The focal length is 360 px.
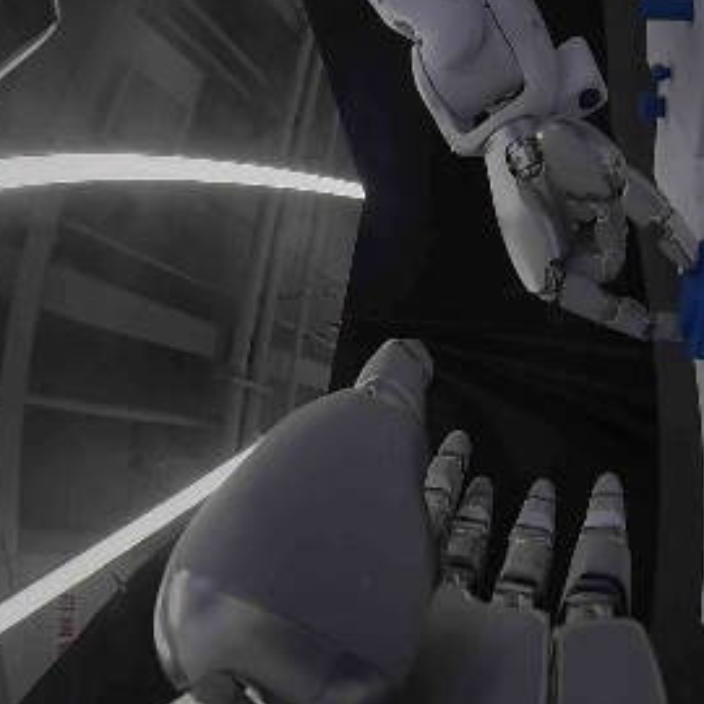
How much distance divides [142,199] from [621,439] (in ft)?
8.071

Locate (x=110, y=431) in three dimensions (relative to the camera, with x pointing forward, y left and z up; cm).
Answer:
(186.0, 145.1, -37.3)

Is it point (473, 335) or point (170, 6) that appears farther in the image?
point (170, 6)

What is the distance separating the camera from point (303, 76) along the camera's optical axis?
2692 millimetres

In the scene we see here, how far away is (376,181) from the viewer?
5.414 feet

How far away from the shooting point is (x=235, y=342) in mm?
2060

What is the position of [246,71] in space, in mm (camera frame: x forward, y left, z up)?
(2488, 851, 1796)

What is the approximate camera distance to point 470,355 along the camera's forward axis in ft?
3.519

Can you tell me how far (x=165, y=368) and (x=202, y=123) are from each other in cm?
139.7

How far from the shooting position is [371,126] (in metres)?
1.488

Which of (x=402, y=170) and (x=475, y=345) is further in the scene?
(x=402, y=170)

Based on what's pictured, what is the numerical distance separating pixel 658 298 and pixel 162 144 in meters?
2.568

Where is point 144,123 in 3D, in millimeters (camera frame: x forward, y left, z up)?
(1926, 1337, 1180)

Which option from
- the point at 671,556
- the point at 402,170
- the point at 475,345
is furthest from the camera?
the point at 402,170

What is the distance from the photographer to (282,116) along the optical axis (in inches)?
104.56

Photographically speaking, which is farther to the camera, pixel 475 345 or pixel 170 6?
pixel 170 6

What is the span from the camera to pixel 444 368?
43.55 inches

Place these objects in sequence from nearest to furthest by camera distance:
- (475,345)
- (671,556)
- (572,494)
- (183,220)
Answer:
(671,556) → (572,494) → (475,345) → (183,220)

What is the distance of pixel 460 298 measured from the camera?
1.182 m

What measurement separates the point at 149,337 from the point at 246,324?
569mm

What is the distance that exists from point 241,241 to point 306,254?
47.4 cm

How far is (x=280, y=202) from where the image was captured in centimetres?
232.4

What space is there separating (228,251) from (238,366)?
729 millimetres
